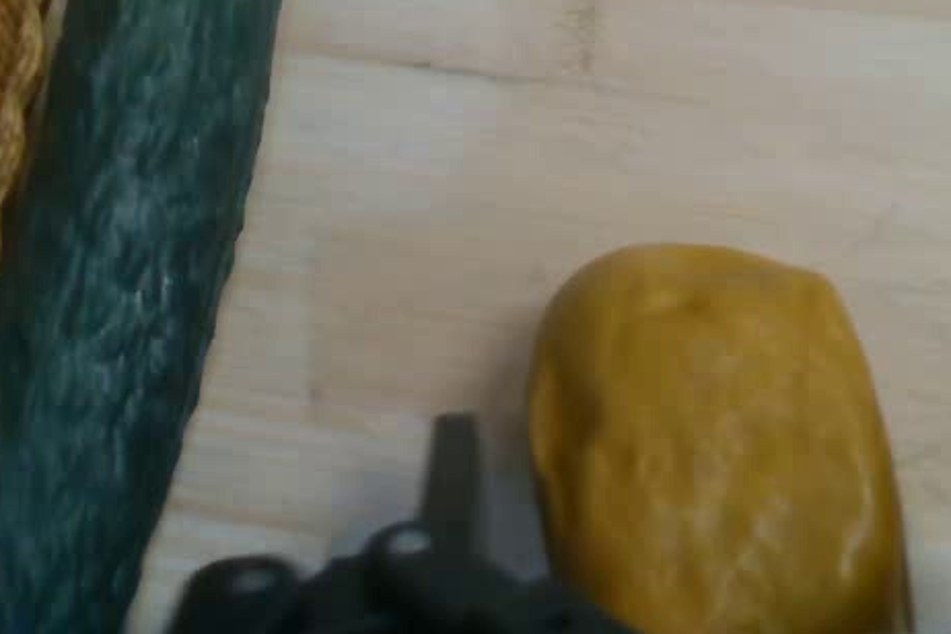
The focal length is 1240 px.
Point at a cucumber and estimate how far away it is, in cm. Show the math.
Pixel: (81, 383)
Edges: (6, 229), (221, 286)
Apparent size = √((221 − 6)² + (286 − 229)²) = 222 px
True size ≈ 3.6 cm
Distance = focal length × true size ÷ apparent size = 1240 × 3.6 ÷ 222 = 20.1 cm
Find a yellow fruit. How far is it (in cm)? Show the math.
Pixel: (717, 492)
Edges: (535, 465), (881, 426)
Apparent size = √((881 − 535)² + (465 − 426)²) = 348 px
True size ≈ 5.4 cm
Distance = focal length × true size ÷ apparent size = 1240 × 5.4 ÷ 348 = 19.2 cm
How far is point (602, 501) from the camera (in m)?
0.187
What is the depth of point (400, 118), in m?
0.252
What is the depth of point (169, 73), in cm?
21.2
